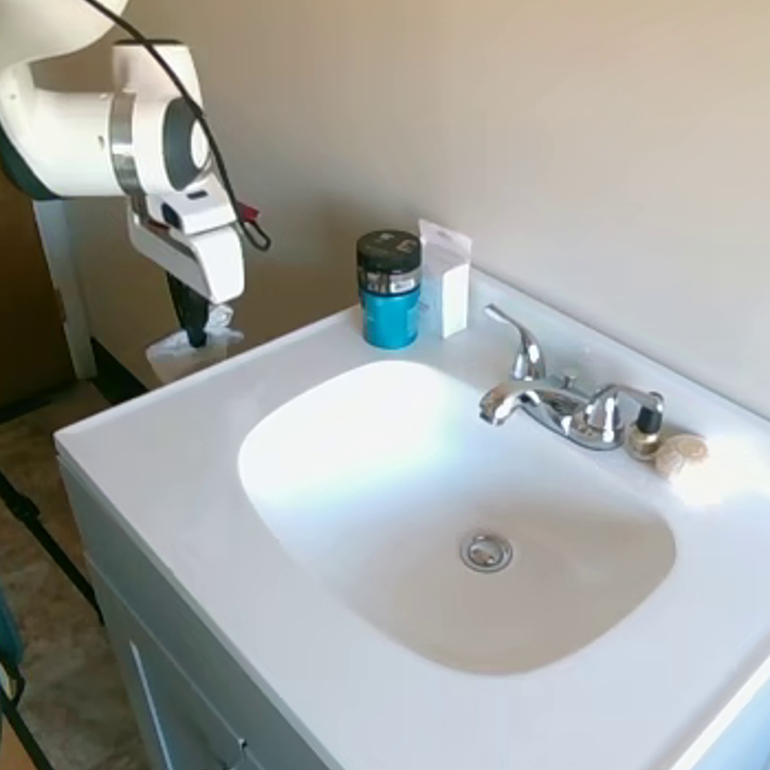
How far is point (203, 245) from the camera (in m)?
0.882
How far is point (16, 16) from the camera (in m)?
0.576
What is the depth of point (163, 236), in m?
0.953
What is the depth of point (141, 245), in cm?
100.5
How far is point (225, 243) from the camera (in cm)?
89.5
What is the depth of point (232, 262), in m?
0.904
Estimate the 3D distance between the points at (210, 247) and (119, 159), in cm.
13.8
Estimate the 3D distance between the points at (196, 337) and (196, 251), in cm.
16.7
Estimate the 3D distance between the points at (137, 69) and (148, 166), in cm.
10.3
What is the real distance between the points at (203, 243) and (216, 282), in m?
0.043
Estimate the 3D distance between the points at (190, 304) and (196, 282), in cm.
6.9
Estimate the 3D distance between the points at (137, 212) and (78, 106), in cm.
15.4
